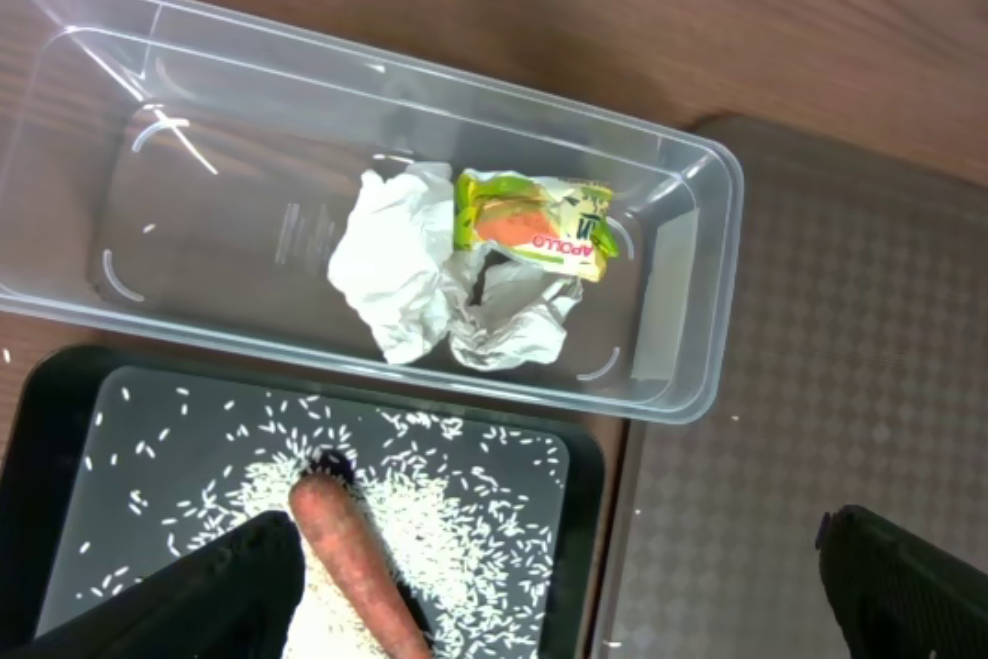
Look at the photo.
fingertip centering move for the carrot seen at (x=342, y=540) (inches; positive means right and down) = [-4, 6]
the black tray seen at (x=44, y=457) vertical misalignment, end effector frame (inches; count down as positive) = 4
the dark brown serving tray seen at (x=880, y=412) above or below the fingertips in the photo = above
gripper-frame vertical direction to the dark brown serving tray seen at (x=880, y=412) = down
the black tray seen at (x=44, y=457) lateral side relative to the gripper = left
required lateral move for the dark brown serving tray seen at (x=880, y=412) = right
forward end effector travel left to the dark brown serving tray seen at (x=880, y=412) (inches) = 10
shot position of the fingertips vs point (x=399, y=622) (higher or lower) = higher
